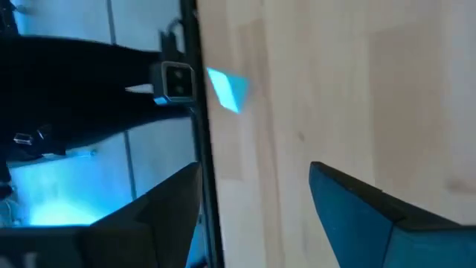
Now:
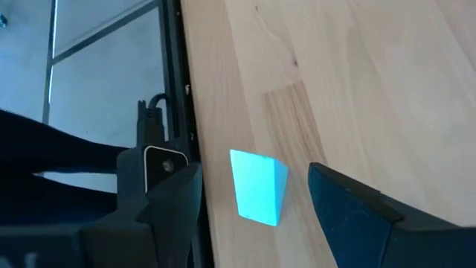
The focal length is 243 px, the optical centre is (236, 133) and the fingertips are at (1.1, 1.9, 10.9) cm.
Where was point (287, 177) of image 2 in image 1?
[248, 88]
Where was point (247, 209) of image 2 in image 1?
[224, 102]
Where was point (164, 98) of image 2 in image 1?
[179, 23]
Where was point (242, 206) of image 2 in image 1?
[221, 100]
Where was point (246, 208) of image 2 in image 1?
[223, 101]
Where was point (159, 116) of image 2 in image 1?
[175, 40]
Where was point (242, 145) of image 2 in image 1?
[224, 63]
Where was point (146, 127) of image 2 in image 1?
[166, 48]
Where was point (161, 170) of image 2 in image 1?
[175, 78]
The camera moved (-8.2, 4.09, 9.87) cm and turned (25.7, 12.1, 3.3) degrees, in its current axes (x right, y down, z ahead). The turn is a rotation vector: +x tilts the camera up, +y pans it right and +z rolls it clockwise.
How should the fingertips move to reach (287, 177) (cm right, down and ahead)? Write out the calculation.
Match in image 1: (248, 88)
Lens distortion: small
Without the rotation = (248, 88) rotated by (-25.7, -12.1, -3.3) degrees = (196, 200)
Disparity in x = 196 - 287 = -91 px
Pixels from centre = 196 - 236 = -40 px
Depth = (focal length * move right - pixels from centre * move ahead) / disparity = (243 * (-8.2) - (-40) * 9.87) / (-91) = (-1992.6 - (-394.8)) / (-91) = -1597.8 / (-91) = 17.6 cm
Right of the camera = (x - centre x) * depth / focal length = (287 - 236) * 17.6 / 243 = 3.7 cm
Down from the camera = (y - centre y) * depth / focal length = (177 - 133) * 17.6 / 243 = 3.2 cm
Offset = (right, down, depth) - fingertips = (3.7, 3.2, 17.6) - (1.1, 1.9, 10.9) = (2.6, 1.3, 6.7) cm
Is that point where the fingertips would close? no
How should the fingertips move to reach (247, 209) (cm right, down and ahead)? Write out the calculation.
Match in image 1: (224, 102)
Lens distortion: small
Without the rotation = (224, 102) rotated by (-25.7, -12.1, -3.3) degrees = (170, 218)
Disparity in x = 170 - 247 = -77 px
Pixels from centre = 170 - 236 = -66 px
Depth = (focal length * move right - pixels from centre * move ahead) / disparity = (243 * (-8.2) - (-66) * 9.87) / (-77) = (-1992.6 - (-651.42)) / (-77) = -1341.18 / (-77) = 17.4 cm
Right of the camera = (x - centre x) * depth / focal length = (247 - 236) * 17.4 / 243 = 0.8 cm
Down from the camera = (y - centre y) * depth / focal length = (209 - 133) * 17.4 / 243 = 5.4 cm
Offset = (right, down, depth) - fingertips = (0.8, 5.4, 17.4) - (1.1, 1.9, 10.9) = (-0.3, 3.5, 6.5) cm
Is that point where the fingertips would close? no
